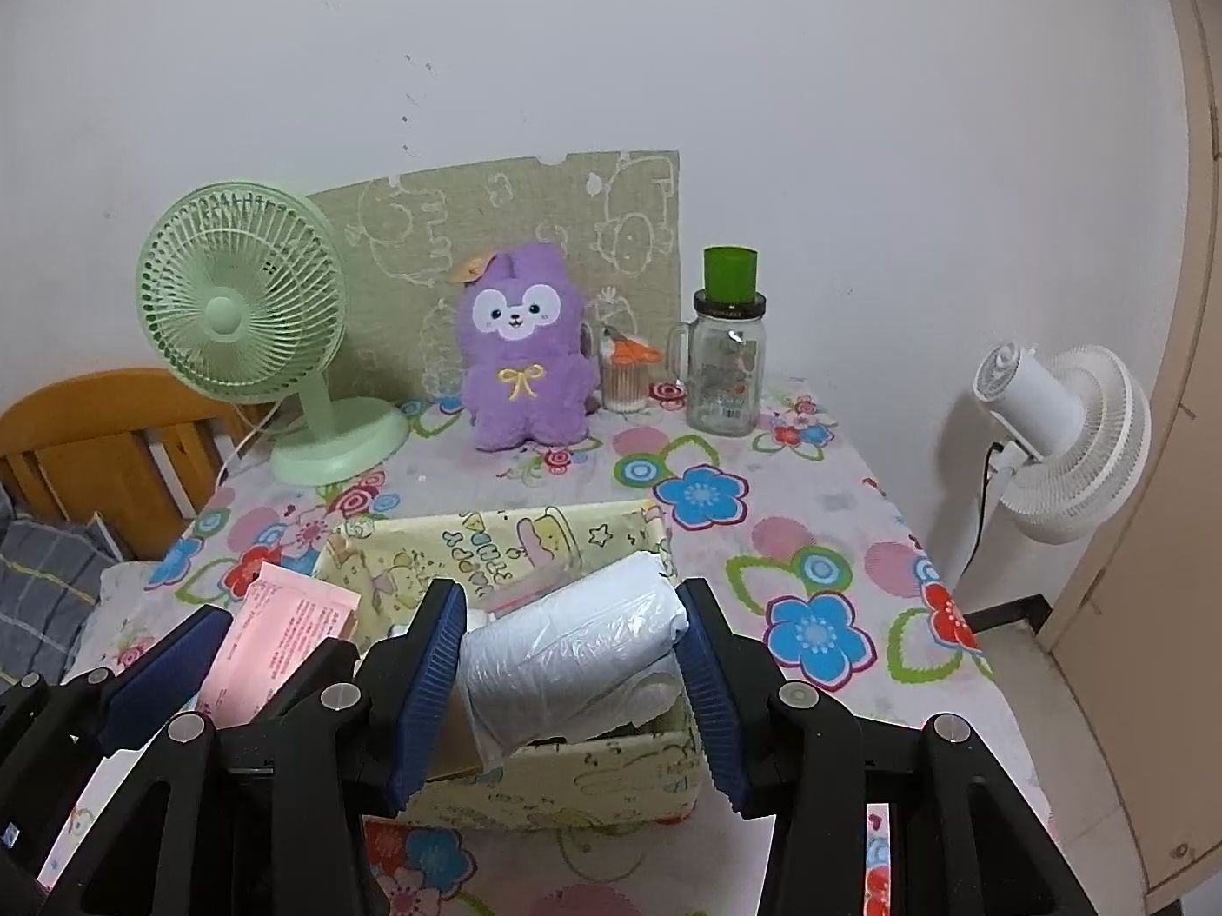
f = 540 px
- What's the grasp width for the purple plush toy, in centimeters? A rough figure will do. Write numbers in words.
- Twelve centimetres.
- Please report the distance between the lens and the white roll at (565, 665). Answer in centimeters. A rough figure will do. Write numbers in words.
- Ten centimetres.
